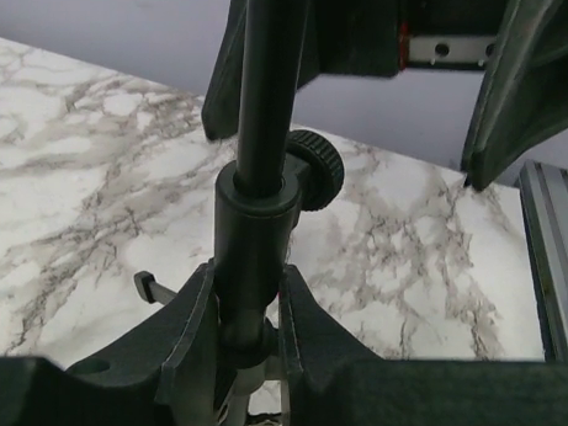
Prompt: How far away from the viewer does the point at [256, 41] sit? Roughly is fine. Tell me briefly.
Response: 81 mm.

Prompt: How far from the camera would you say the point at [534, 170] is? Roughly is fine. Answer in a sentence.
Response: I'd say 554 mm.

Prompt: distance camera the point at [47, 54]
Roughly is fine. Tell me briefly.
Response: Roughly 595 mm from the viewpoint.

